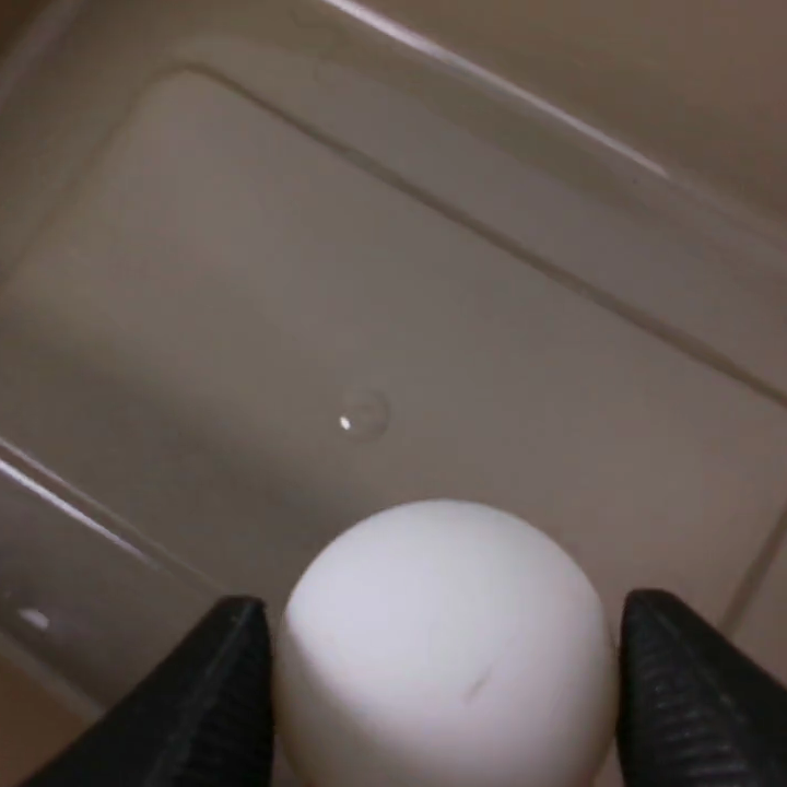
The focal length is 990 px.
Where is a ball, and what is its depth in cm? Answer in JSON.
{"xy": [444, 665], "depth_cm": 9.9}
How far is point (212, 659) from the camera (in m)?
0.098
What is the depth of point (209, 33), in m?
0.253
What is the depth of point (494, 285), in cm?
23.1
